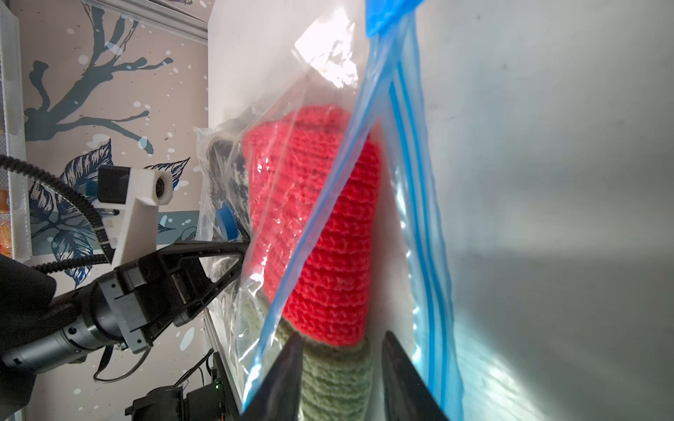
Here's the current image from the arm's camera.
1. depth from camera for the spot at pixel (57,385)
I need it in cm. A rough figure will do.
56 cm
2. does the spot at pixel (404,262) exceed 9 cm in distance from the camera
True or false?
true
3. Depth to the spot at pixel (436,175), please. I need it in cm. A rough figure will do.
11 cm
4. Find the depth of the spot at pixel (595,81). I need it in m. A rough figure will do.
0.07 m
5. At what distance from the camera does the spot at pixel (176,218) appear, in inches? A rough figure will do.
26 in
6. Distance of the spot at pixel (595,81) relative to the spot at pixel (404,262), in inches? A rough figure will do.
4 in
